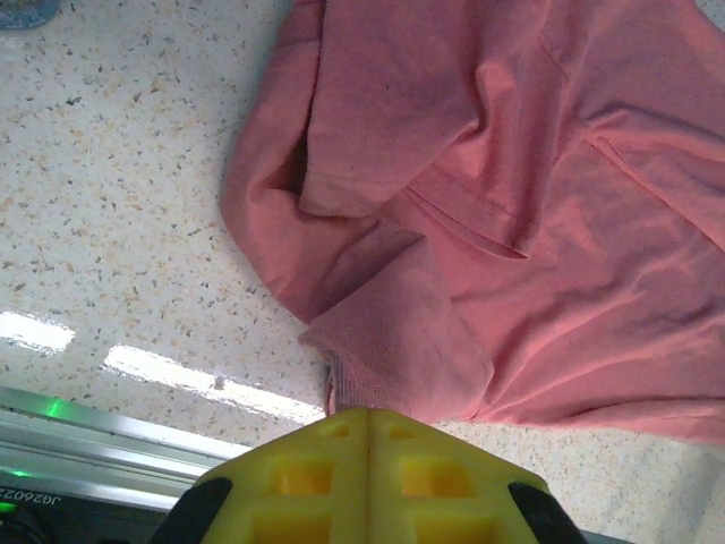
Behind the speckled table at [113, 169], at a greater camera distance, sits pixel [644, 237], by 134 mm.
The image puts the salmon-pink t-shirt at [511, 227] at a depth of 284 mm.
The nearer to the camera, of pixel [119, 377] and pixel [553, 161], is pixel [119, 377].
The distance between the lens and pixel [342, 347] is 208 mm.
The depth of pixel [692, 330] is 390 mm.
Pixel [314, 44] has a depth from the camera of 214 mm.
The straight-line distance between the speckled table at [113, 169] and the salmon-pink t-shirt at [511, 227] is 229 mm.
The z-distance from the camera to pixel [116, 425] is 231 mm.
